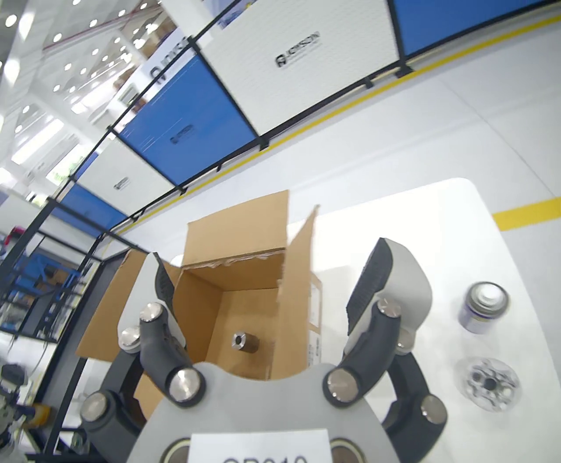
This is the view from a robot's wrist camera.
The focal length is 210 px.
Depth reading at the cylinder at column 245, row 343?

roughly 42.4 centimeters

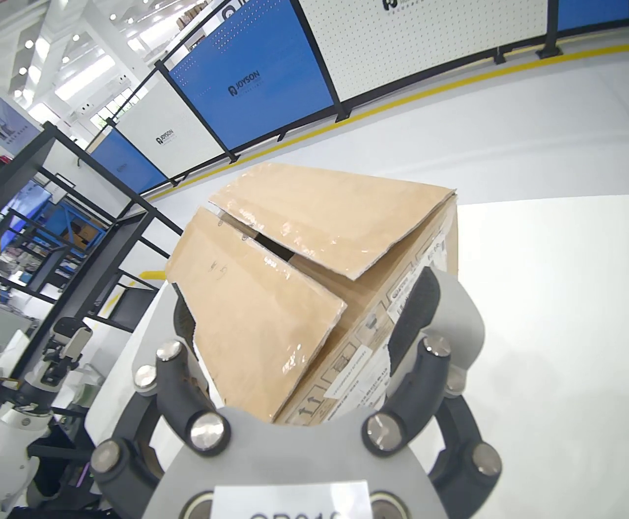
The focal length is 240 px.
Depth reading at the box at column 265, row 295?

roughly 20.4 centimeters

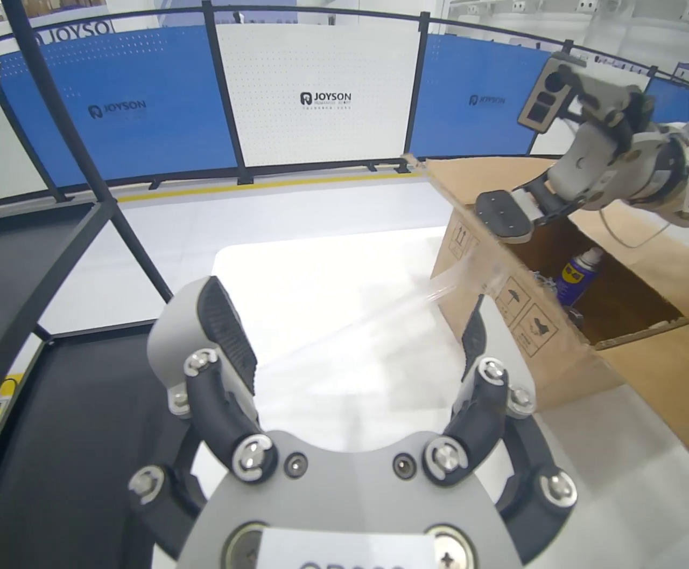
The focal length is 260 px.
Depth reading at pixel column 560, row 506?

roughly 5.7 centimeters

